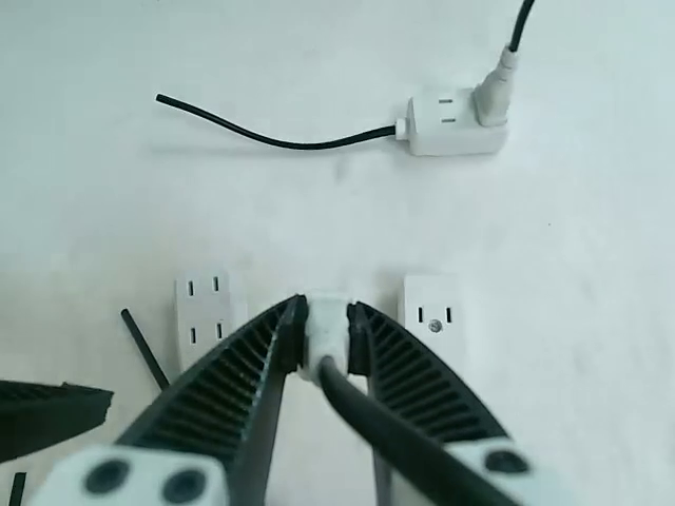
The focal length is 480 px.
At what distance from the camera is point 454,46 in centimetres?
27.9

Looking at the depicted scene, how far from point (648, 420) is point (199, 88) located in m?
0.286

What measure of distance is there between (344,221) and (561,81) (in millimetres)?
142

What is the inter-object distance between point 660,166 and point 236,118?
226 millimetres

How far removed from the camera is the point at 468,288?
0.752 ft

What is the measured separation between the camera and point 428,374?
0.101 m

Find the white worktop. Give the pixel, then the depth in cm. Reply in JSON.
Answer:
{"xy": [105, 212], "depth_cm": 27.1}

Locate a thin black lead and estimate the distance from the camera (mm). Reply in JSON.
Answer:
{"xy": [305, 147], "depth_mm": 265}

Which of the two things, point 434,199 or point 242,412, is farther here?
point 434,199

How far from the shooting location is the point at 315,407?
21.8cm

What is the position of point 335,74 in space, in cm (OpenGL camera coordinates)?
(0.3, 10.2, -28.3)

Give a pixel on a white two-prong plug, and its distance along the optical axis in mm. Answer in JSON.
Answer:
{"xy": [325, 331], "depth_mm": 122}

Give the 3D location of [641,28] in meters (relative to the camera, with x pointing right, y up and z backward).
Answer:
(0.175, 0.123, -0.269)

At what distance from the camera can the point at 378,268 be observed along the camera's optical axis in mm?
238

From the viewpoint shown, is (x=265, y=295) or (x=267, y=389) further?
(x=265, y=295)

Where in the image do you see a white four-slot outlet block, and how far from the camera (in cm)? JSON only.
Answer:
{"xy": [203, 313], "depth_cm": 21.7}

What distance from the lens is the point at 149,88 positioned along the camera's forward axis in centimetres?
29.7

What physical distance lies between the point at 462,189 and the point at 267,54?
0.147m

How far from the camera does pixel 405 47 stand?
28.4cm

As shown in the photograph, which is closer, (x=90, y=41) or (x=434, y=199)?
(x=434, y=199)

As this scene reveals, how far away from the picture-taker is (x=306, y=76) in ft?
0.935
